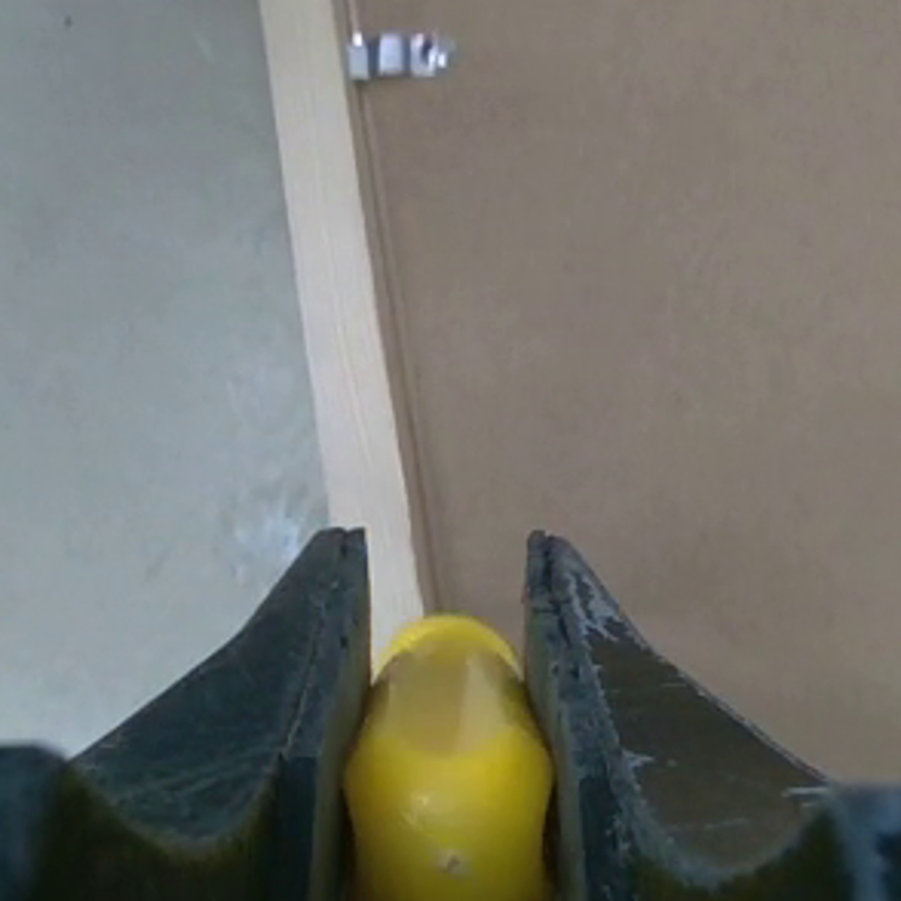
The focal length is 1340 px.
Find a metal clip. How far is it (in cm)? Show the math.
Pixel: (396, 53)
Edge pixels: (347, 56), (452, 56)
Apparent size = 452 - 347 = 105 px
Physical size ≈ 2.0 cm
Distance = focal length × physical size / apparent size = 1340 × 2.0 / 105 = 25.5 cm
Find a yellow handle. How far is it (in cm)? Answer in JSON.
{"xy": [452, 773], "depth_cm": 9.9}
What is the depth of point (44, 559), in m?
0.264
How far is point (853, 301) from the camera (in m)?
0.236
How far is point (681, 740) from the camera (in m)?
0.087
